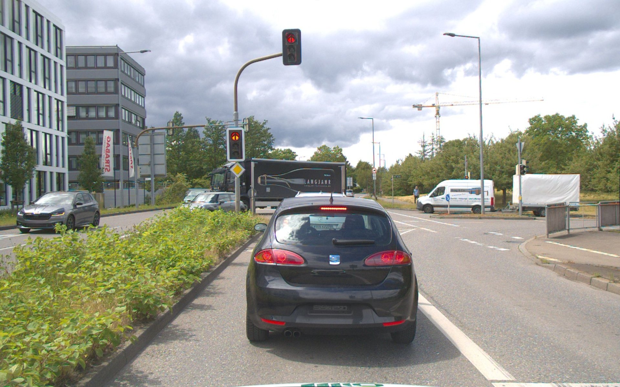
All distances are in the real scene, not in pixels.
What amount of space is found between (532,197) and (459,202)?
5.16 meters

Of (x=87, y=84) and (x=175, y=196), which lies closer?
(x=175, y=196)

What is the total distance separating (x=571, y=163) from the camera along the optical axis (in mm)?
50468

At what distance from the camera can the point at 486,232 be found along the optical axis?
19541mm

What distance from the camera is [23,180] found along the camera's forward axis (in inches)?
1359

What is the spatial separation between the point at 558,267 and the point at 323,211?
7.37 meters

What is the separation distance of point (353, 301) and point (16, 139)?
36.1 meters

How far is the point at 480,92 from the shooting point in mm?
31190

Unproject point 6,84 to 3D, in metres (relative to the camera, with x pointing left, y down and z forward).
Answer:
(25.41, -8.31, 43.00)

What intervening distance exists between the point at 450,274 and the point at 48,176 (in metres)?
48.8

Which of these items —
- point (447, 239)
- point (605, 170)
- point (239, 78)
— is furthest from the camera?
point (605, 170)

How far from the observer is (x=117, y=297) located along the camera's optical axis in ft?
18.8

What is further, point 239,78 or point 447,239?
point 239,78

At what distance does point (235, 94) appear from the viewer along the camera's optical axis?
18.6 meters

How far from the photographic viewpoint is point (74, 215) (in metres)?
19.3

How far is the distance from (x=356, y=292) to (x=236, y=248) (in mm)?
8192

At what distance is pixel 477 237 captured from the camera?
1776cm

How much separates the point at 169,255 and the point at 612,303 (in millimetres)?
6518

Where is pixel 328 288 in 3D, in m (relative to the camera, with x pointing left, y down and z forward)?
(-0.12, 0.84, 4.68)

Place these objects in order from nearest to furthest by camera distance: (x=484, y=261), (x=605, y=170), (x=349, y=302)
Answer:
(x=349, y=302) < (x=484, y=261) < (x=605, y=170)

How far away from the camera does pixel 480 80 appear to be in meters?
31.2

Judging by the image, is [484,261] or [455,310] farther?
[484,261]

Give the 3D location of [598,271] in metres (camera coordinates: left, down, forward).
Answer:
(-4.94, 1.34, 9.07)
